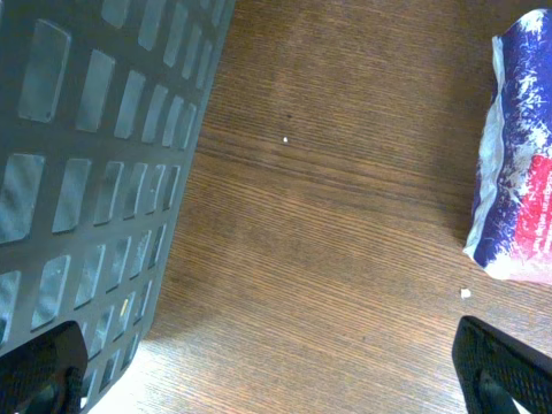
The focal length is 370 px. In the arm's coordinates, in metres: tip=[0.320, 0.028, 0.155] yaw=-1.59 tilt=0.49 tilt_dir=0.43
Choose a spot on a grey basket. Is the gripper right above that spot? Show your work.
Grey basket: at (58, 86)
Spot straight below the gripper: (326, 253)
Gap right in the image ≈ -0.067 m
Gap up in the image ≈ 0.069 m
Image right, in the arm's axes = (cos(yaw), sin(yaw)) = (cos(-1.59), sin(-1.59)) = (-0.019, -1.000)
Image up, in the arm's axes = (-sin(yaw), cos(yaw)) = (1.000, -0.019)
Move = gap right × image right + gap up × image up = -0.067 × (-0.019, -1.000) + 0.069 × (1.000, -0.019) = (0.070, 0.066) m
Goal = tip + move = (0.320, 0.028) + (0.070, 0.066) = (0.390, 0.094) m
Length of the move = √(0.070² + 0.066²) = 0.096 m
Lined up (within 0.02 m)? 0.096 ≥ 0.02, so no
